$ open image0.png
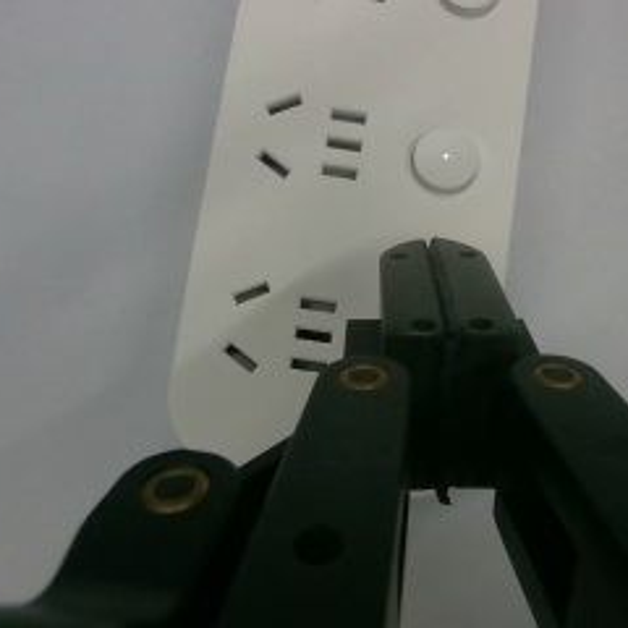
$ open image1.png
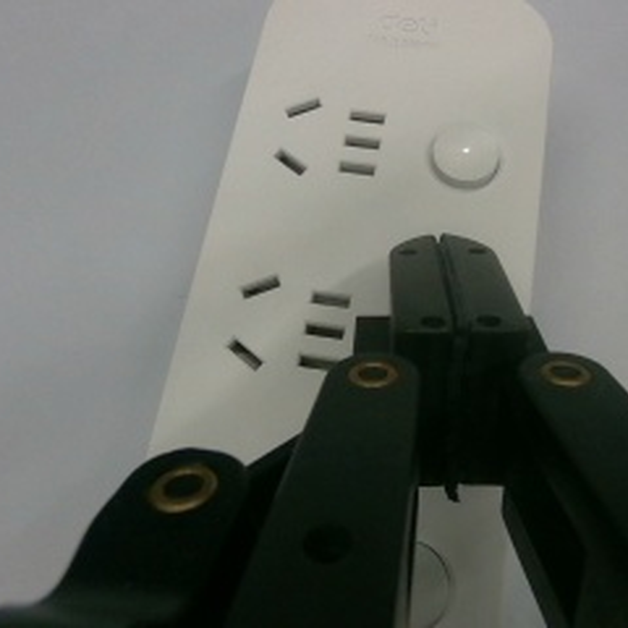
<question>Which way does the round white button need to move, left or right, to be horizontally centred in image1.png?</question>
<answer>left</answer>
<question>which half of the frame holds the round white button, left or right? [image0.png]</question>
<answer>right</answer>
